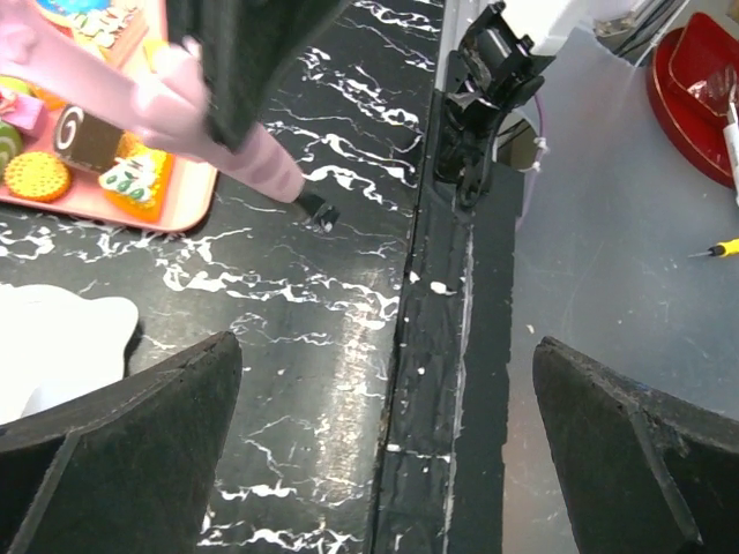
From the viewpoint of this photo, point [736, 266] is 25.9in away.
When point [543, 311] and point [2, 121] are compared by distance to the camera, the closer is point [2, 121].
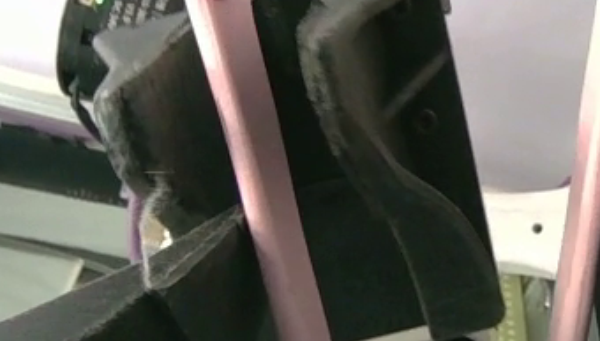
From the viewpoint of this photo, point [540, 20] is 27.6in away.
When point [472, 57] and point [279, 239] are compared by distance to the camera, the closer is point [279, 239].
